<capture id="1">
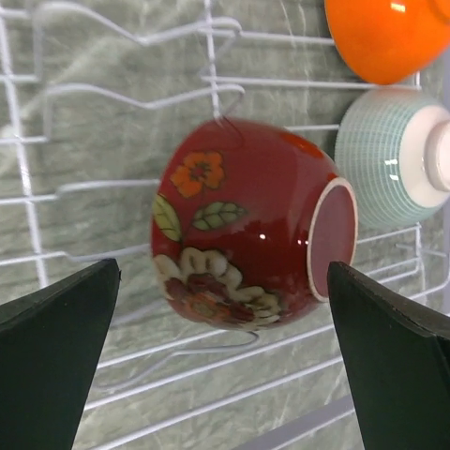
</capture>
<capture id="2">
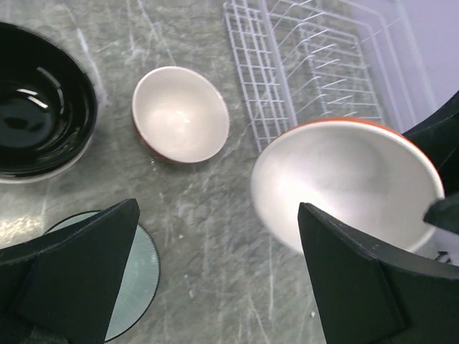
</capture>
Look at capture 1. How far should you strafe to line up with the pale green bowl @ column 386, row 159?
Right: 10.9cm.

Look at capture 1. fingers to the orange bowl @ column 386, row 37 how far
Approximately 20.0cm.

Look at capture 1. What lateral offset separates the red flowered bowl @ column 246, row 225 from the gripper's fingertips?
Right: 1.0cm.

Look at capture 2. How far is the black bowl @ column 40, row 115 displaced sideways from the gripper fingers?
Left: 16.1cm.

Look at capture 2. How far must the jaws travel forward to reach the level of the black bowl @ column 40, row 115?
Approximately 11.0cm.

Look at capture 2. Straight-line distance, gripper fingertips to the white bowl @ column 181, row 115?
Approximately 24.6cm.

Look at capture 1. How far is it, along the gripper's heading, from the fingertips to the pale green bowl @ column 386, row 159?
Approximately 11.4cm.

